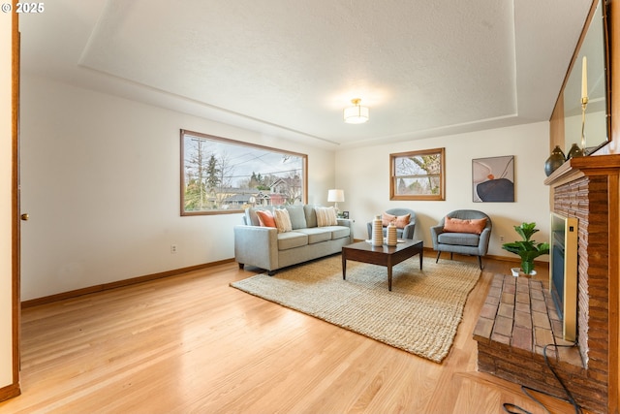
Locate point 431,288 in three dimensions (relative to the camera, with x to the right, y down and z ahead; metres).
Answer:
(1.35, 0.90, 2.91)

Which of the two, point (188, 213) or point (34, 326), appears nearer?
point (34, 326)

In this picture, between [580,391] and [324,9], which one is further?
[324,9]

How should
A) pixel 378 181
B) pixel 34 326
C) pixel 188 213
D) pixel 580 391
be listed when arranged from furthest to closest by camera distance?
pixel 378 181 > pixel 188 213 > pixel 34 326 > pixel 580 391

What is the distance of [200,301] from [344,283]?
1.58m

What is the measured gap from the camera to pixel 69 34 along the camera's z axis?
1.94 m

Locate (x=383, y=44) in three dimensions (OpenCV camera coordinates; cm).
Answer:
(58, -129, 207)

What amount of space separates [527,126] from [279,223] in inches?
163

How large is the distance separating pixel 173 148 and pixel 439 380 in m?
3.77

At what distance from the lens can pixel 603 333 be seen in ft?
4.04

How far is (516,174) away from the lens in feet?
13.7

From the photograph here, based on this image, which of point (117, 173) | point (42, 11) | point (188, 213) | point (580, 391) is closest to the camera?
point (580, 391)

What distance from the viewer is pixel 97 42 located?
80.7 inches

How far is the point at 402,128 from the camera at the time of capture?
4461 mm

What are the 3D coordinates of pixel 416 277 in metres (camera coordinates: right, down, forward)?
(1.33, 0.89, 3.29)

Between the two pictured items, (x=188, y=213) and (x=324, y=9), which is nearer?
(x=324, y=9)

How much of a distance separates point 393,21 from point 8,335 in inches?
115

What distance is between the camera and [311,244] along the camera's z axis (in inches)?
157

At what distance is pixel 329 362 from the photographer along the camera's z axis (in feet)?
5.41

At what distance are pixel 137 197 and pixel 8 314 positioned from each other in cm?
208

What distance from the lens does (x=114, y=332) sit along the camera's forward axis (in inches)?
80.0

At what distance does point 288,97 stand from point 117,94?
1947 mm

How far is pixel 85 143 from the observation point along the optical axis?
2.84 m
